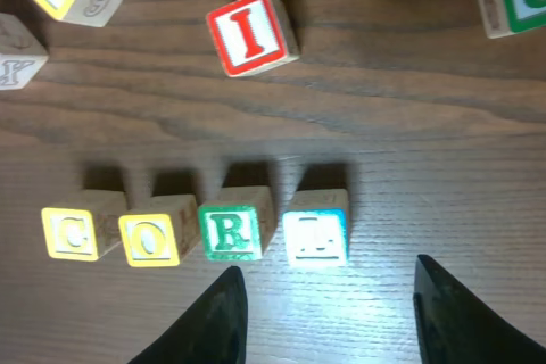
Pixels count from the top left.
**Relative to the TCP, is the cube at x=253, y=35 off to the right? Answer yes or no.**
no

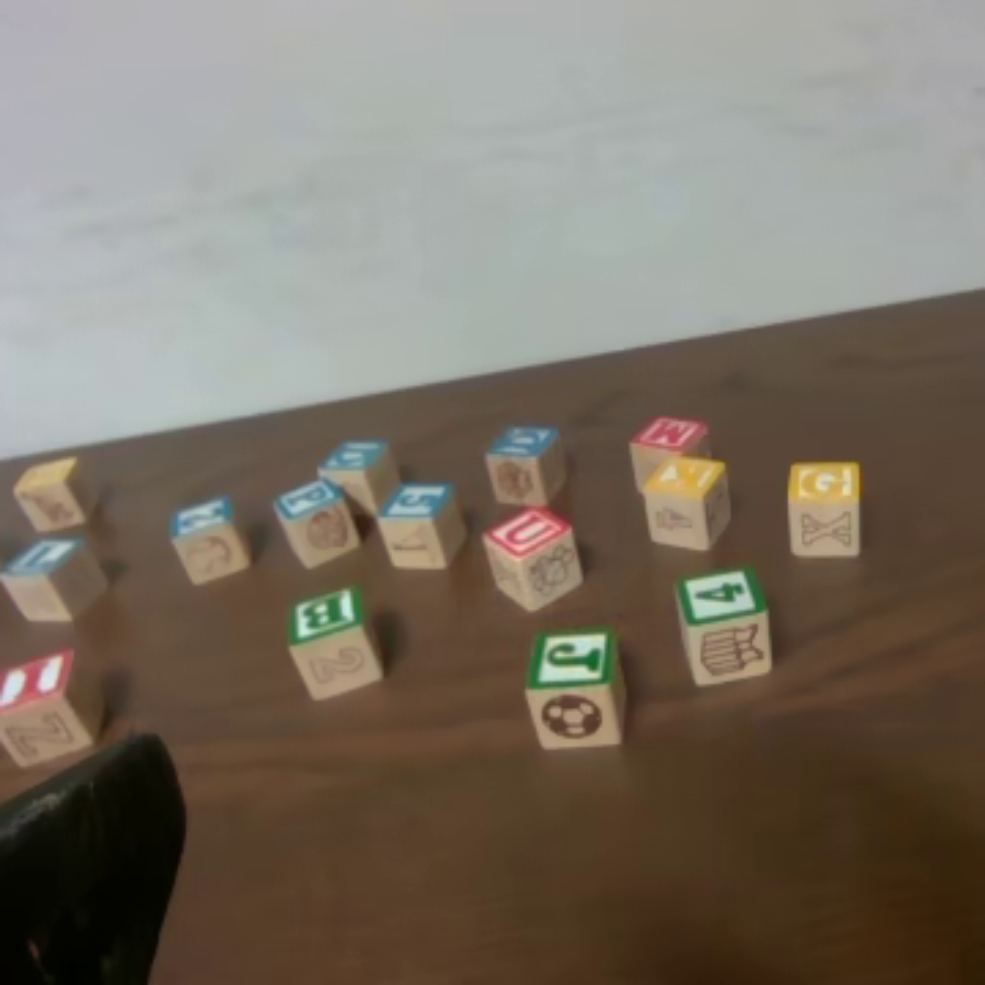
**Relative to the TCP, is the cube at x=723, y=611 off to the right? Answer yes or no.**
yes

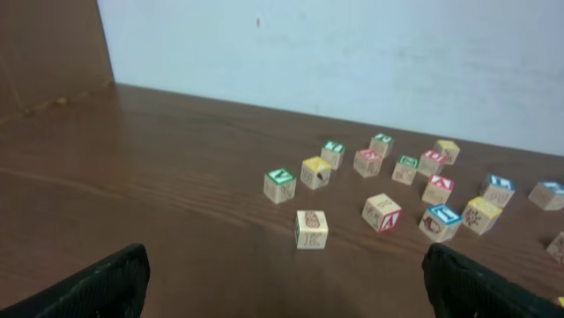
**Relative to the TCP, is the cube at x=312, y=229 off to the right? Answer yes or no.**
yes

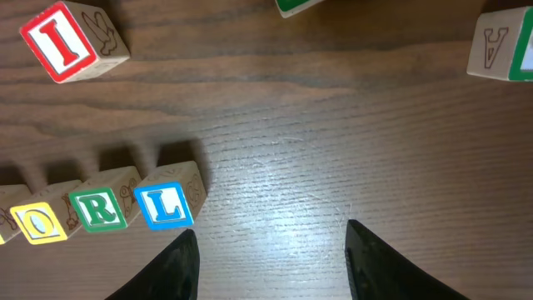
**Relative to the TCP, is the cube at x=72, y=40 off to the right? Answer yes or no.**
no

